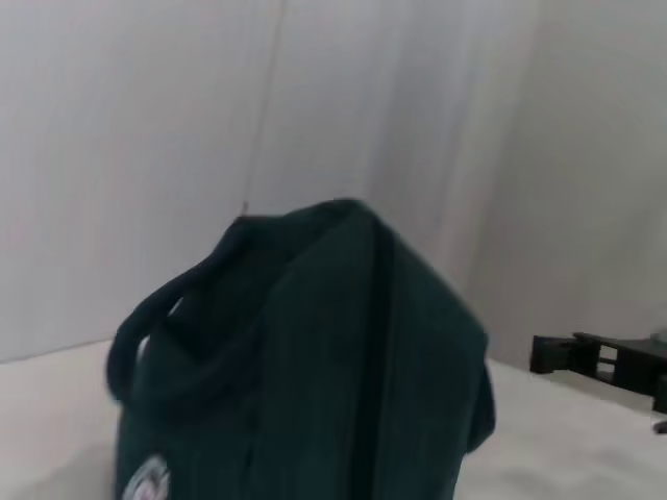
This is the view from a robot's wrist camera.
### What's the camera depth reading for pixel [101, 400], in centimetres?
50.6

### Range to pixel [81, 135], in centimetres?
52.0

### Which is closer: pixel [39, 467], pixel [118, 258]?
pixel [39, 467]

